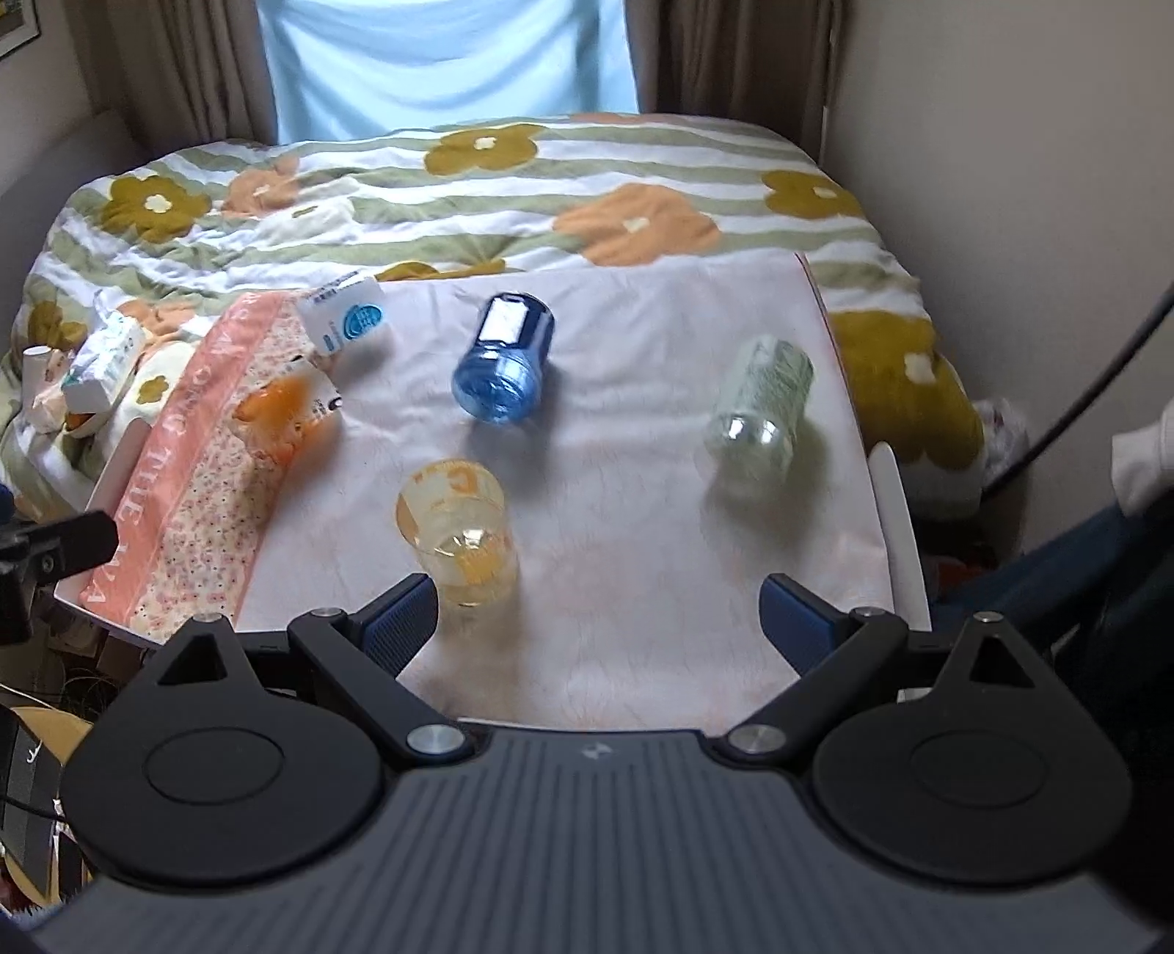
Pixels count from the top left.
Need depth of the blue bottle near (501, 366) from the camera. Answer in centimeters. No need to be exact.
roughly 37 centimeters

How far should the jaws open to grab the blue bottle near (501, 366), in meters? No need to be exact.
roughly 0.06 meters

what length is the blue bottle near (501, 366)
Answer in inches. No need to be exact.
roughly 4 inches

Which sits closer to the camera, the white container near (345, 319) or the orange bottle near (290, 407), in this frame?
the orange bottle

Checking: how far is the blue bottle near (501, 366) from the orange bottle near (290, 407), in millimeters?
roughly 166 millimeters

